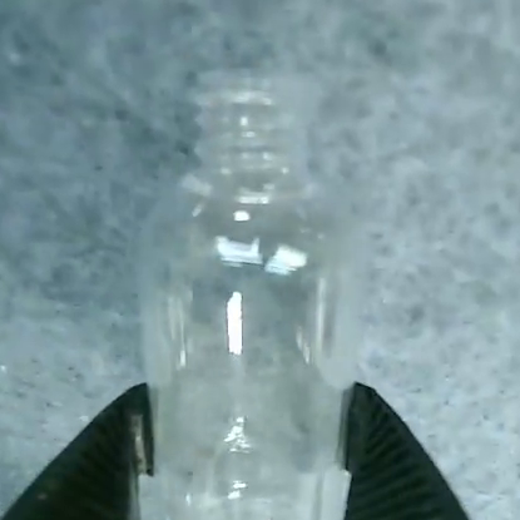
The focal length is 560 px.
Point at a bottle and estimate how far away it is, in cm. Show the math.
Location: (248, 295)
Endpoints: (143, 337), (356, 337)
Size in pixels = 356 - 143 = 213 px
Real size ~ 4.9 cm
Depth = focal length * real size / size in pixels = 560 * 4.9 / 213 = 12.9 cm
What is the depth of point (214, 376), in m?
0.126
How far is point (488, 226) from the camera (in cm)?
11.6
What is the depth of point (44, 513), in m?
0.085
